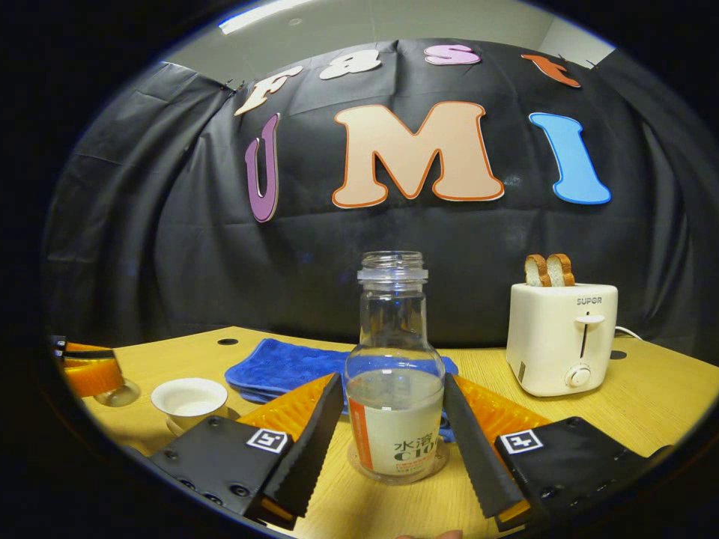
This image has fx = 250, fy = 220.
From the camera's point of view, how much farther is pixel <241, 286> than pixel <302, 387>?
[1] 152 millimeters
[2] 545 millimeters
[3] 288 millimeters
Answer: [2]
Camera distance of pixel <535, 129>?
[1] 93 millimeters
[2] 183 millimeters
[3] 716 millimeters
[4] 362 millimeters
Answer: [4]
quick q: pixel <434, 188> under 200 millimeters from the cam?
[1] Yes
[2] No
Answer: [2]
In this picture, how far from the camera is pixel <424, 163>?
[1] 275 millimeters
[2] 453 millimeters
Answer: [2]
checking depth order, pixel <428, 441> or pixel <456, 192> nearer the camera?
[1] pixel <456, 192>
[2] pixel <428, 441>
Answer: [2]
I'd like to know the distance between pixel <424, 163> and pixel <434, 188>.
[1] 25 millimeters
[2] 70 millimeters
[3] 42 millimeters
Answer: [2]
